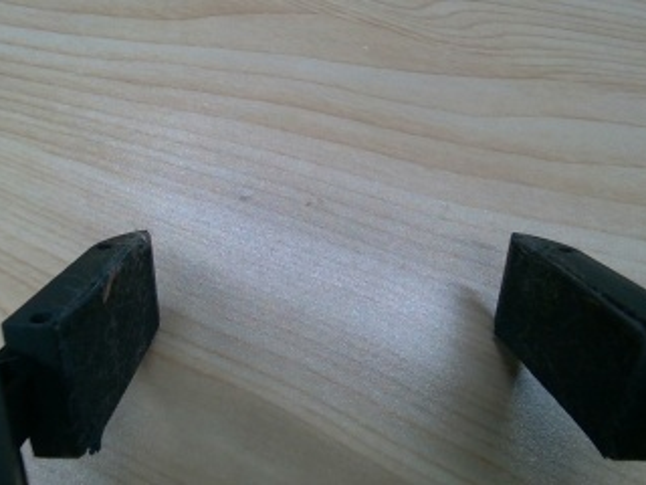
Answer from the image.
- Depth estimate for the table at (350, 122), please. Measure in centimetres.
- 13.0 centimetres.
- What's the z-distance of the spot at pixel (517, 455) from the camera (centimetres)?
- 9.2 centimetres.
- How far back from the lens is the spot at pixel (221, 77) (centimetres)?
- 13.5 centimetres.
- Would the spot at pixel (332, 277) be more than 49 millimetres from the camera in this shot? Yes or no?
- Yes.
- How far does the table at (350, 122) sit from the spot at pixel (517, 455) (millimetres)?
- 93 millimetres.
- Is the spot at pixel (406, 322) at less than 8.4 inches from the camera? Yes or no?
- Yes.
